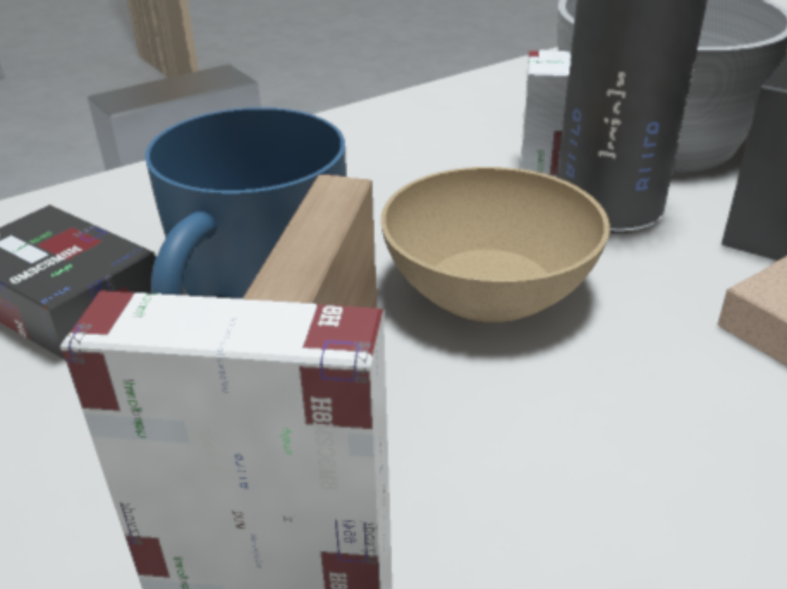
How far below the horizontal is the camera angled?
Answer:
35°
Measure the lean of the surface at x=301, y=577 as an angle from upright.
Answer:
0°
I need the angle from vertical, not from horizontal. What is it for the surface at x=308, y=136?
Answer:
1°
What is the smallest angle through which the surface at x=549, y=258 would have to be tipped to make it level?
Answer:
45°
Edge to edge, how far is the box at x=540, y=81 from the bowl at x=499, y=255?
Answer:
5 cm
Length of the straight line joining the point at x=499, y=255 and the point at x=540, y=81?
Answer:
9 cm
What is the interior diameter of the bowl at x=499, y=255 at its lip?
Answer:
9 cm
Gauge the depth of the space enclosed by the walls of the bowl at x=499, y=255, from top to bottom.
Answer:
3 cm
